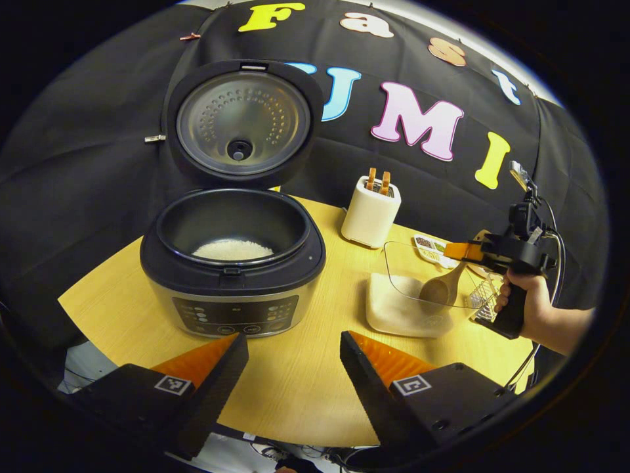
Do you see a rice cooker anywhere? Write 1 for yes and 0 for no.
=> 1
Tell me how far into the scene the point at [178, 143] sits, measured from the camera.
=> approximately 240 mm
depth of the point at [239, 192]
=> approximately 323 mm
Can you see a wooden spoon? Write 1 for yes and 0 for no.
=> 1
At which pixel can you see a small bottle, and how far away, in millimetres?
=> not visible
